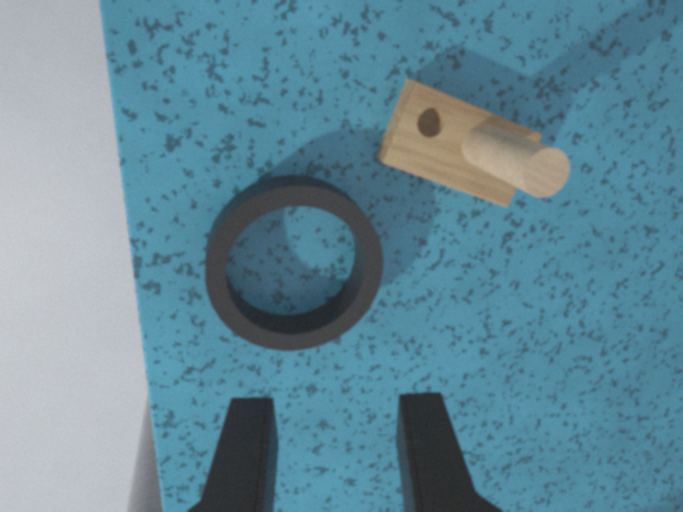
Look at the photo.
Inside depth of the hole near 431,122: 1.3 cm
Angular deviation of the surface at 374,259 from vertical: 90 degrees
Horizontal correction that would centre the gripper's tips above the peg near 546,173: 12.2 cm
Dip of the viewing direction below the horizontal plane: 65 degrees
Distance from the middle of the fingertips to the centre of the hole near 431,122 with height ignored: 9.5 cm
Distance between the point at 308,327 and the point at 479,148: 13.7 cm
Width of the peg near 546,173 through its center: 2.2 cm
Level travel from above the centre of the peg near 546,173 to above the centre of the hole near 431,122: 3.3 cm
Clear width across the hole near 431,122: 1.6 cm
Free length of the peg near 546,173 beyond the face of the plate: 6.5 cm
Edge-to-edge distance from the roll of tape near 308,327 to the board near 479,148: 2.6 cm
